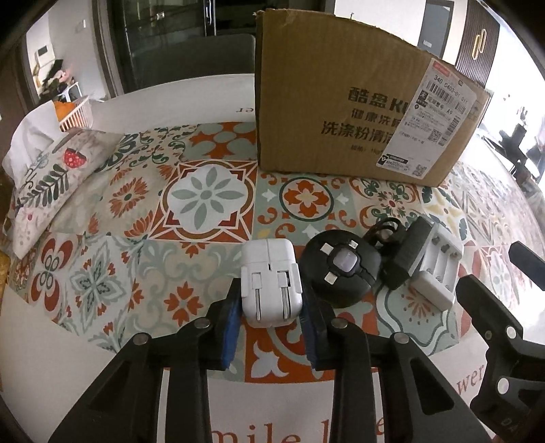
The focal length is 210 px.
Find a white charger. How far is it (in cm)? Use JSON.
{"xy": [271, 283], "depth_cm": 9.9}
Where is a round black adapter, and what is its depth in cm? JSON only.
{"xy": [342, 269], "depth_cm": 12.4}
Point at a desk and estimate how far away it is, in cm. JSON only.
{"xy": [190, 99], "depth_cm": 33.1}
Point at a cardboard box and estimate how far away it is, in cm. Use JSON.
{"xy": [340, 113], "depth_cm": 14.3}
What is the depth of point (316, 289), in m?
0.12
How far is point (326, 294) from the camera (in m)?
0.12
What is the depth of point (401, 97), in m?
0.12
